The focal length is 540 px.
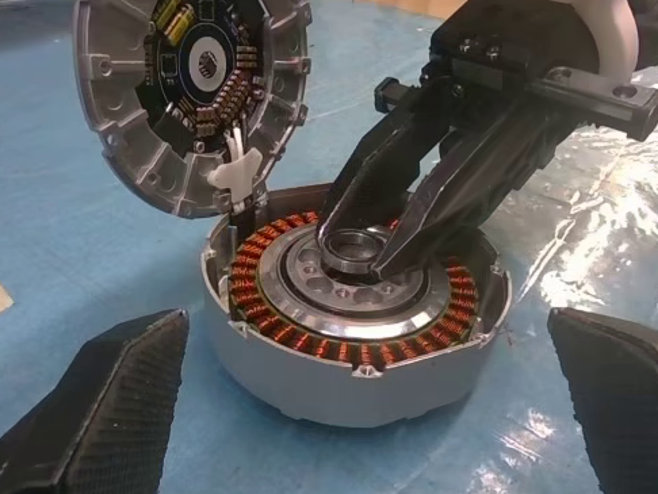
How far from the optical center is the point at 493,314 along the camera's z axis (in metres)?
0.162

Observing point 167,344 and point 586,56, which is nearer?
point 167,344

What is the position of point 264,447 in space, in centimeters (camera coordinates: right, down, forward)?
(-1.8, 5.7, 14.9)

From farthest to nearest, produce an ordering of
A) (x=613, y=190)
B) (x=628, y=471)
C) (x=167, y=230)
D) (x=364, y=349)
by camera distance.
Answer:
(x=613, y=190) → (x=167, y=230) → (x=364, y=349) → (x=628, y=471)

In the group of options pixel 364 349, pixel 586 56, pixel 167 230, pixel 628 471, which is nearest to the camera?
pixel 628 471

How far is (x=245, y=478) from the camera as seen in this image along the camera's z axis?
0.141 m

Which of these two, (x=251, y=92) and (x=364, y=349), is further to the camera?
(x=251, y=92)

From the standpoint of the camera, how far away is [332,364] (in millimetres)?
131

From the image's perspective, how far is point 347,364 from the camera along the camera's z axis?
0.131 metres

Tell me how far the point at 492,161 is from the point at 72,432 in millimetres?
142

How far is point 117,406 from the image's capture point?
6.9 cm

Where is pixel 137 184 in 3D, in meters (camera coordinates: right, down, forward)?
(-0.051, -0.017, 0.143)

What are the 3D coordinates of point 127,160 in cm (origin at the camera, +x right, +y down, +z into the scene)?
(-5.3, -2.3, 14.0)

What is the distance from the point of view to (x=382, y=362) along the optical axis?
0.468 ft

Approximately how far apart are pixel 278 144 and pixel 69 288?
9.4 cm

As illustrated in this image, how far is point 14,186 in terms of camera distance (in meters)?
0.254

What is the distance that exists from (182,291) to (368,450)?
9.2 cm

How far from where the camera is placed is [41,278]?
199 millimetres

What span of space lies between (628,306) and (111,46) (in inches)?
8.23

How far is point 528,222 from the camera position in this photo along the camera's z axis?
26.8 cm

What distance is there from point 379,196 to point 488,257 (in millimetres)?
42

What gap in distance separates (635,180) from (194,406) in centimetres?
28.3
